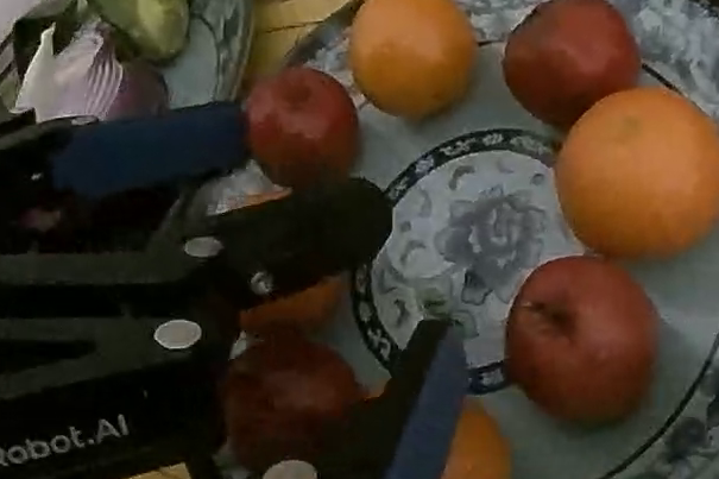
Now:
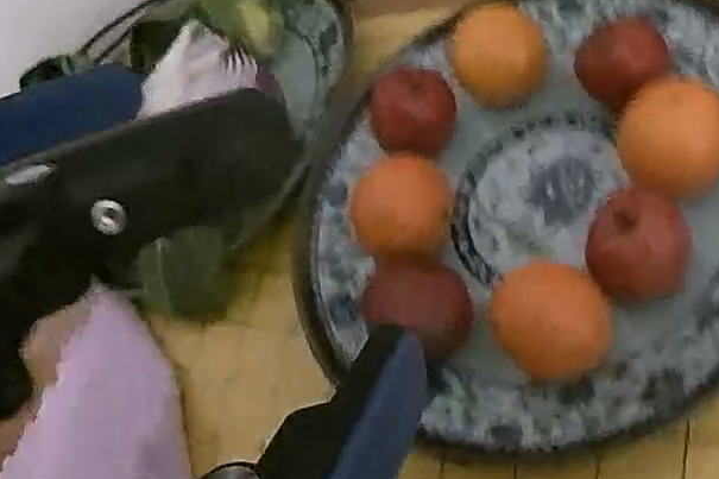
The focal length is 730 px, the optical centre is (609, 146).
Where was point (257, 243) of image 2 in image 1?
hidden
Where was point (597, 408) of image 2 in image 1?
out of view
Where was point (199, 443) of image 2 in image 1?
out of view
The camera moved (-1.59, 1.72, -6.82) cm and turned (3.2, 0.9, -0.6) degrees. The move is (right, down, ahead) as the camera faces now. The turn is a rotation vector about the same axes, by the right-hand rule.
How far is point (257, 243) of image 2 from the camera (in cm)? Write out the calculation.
Same point in image 1: hidden, so can't triangulate
Depth ≈ 26.7 cm
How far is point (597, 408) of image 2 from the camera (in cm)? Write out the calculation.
Same point in image 1: out of view, so can't triangulate
Depth ≈ 18.8 cm
